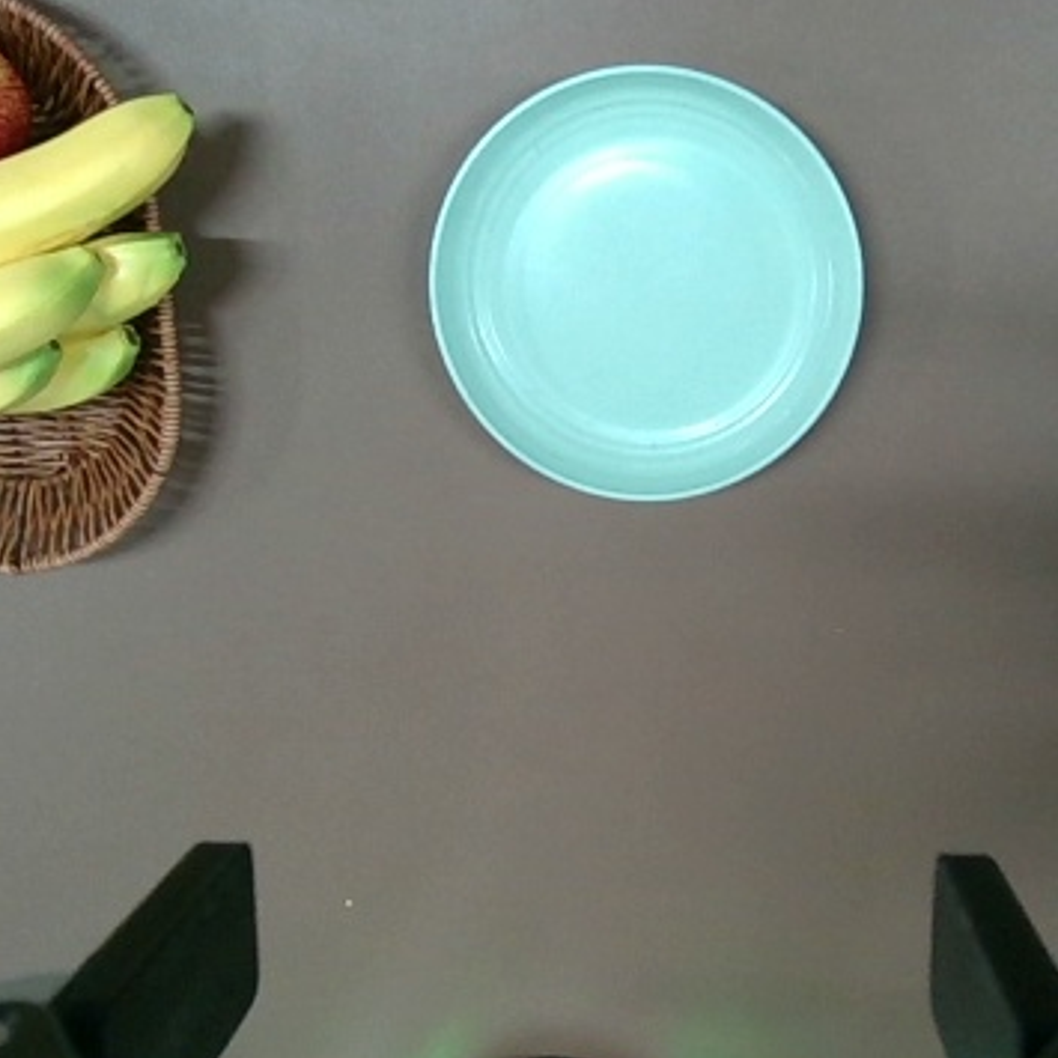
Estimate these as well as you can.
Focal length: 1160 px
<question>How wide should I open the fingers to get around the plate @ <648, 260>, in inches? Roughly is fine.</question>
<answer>8</answer>
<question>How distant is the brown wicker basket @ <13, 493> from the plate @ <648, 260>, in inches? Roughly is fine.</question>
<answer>14</answer>
